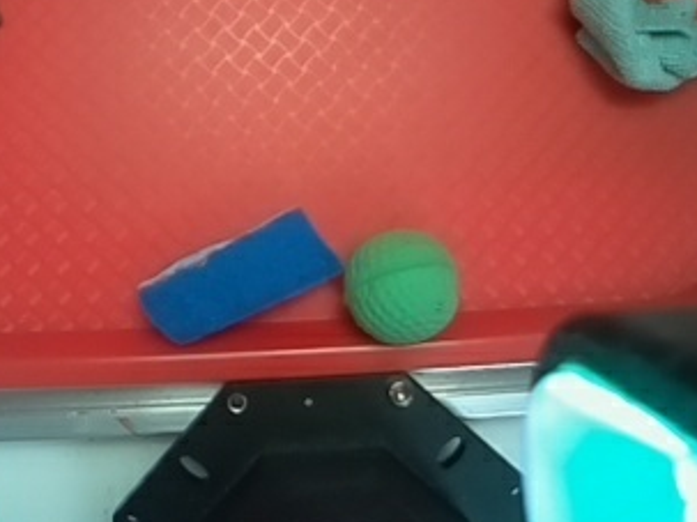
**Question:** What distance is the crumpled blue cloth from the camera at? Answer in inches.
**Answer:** From the viewpoint of this photo, the crumpled blue cloth is 11.1 in away.

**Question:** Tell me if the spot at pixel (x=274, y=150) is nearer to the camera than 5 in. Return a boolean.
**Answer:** False

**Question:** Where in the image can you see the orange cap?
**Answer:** I can't tell, because I don't see any orange cap.

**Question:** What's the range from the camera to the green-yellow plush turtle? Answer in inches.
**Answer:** This photo doesn't show any green-yellow plush turtle.

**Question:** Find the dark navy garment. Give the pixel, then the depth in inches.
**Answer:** The camera can't see the dark navy garment from here.

